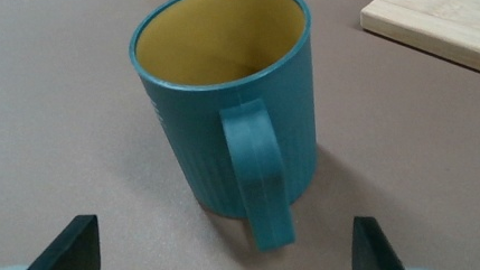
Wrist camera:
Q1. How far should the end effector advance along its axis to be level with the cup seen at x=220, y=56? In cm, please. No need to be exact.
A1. 9 cm

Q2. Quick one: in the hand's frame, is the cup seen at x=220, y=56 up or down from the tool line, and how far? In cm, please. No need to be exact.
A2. up: 7 cm

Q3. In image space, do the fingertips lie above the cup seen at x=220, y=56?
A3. no

